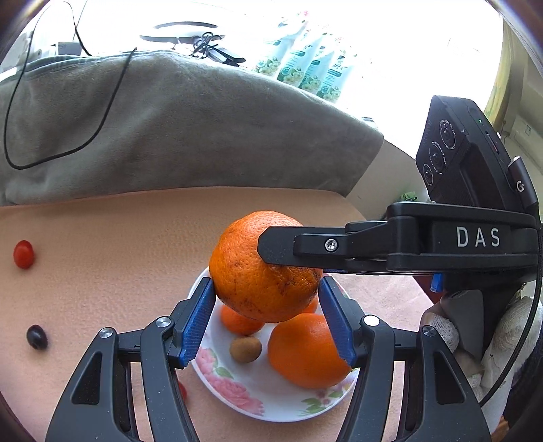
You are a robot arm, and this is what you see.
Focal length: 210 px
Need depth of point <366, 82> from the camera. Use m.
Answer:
The depth is 1.073 m.
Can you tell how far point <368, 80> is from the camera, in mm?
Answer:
Somewhere near 1064 mm.
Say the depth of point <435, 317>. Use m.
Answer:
0.085 m or so.
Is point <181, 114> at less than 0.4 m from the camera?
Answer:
yes
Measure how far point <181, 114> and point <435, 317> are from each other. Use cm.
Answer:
I get 28.6 cm.
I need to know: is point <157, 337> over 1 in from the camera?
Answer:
yes
